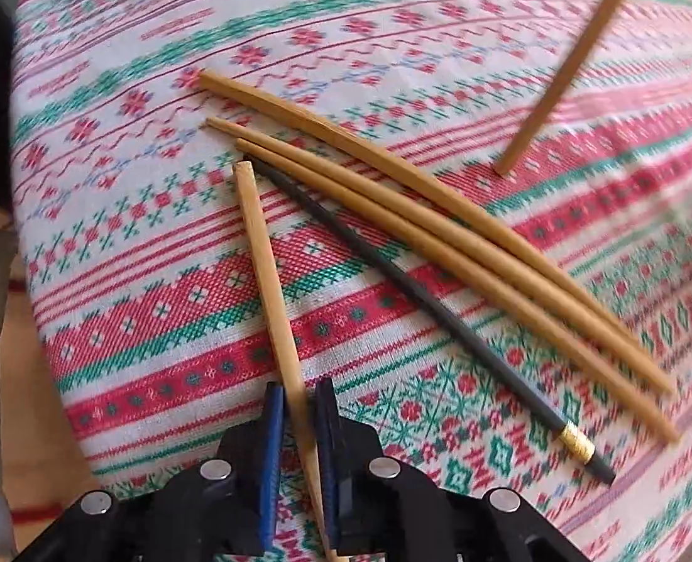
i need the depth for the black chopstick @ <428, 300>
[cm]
12.2 centimeters.
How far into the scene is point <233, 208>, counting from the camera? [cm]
13.0 centimeters.
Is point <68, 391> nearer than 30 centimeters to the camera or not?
Yes.
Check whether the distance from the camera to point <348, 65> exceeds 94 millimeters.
Yes.
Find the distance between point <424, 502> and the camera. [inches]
2.7 inches.
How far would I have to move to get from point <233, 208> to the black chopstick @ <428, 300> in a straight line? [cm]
7.3 centimeters.
